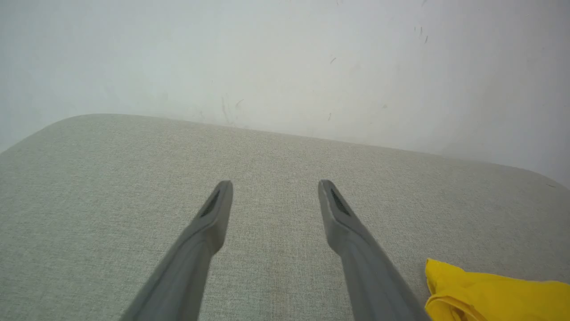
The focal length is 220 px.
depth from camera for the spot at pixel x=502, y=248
That's 24.4cm.
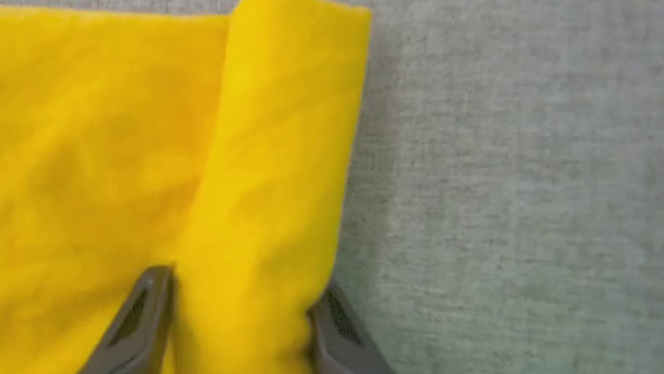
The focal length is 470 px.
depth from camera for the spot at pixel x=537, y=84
That's 10.5cm.
